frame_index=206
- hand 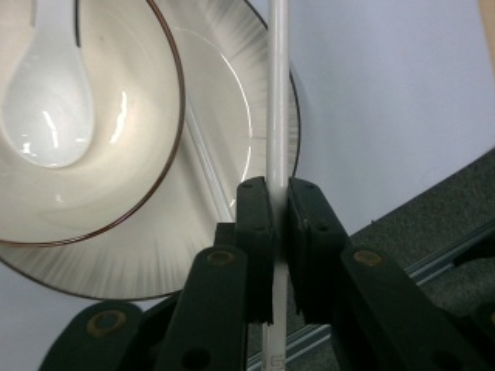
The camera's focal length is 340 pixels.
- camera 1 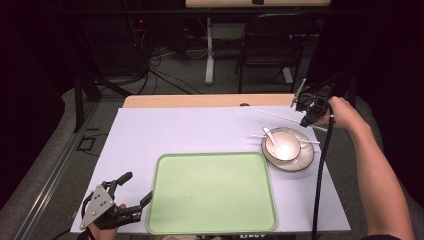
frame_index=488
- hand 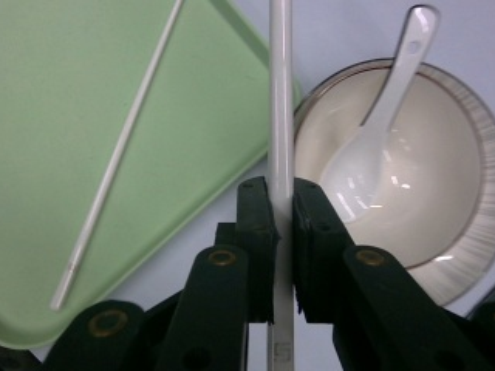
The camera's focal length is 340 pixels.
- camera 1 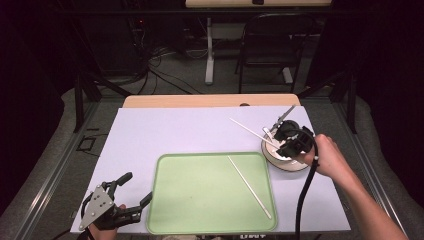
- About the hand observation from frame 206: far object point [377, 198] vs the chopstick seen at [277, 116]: Point [377, 198].
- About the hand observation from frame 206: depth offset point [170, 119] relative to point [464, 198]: -831 mm.
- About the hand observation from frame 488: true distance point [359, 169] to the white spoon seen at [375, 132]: 28 mm.
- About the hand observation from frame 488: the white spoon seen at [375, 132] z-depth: 206 mm.
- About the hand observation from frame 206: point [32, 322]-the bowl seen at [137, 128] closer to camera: The bowl seen at [137, 128].
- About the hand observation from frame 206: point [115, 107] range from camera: 175 mm.
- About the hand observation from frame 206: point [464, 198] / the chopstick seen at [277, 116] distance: 1080 mm.
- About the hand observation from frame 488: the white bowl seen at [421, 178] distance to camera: 228 mm.
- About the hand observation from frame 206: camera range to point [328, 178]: 222 mm.
